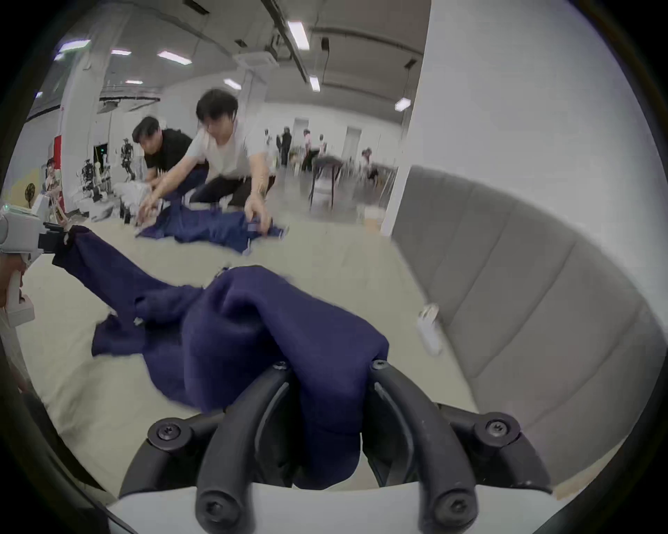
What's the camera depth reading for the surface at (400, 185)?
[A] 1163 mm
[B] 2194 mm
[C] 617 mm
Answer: A
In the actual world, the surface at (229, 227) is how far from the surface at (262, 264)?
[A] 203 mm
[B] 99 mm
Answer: A
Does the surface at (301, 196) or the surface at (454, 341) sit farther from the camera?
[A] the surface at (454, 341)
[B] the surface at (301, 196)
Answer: B
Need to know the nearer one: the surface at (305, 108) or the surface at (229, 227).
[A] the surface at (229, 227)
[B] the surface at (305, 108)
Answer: A
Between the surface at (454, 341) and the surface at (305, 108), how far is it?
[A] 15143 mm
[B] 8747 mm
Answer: B
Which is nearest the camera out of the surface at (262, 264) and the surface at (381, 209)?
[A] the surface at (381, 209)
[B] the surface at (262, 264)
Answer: B
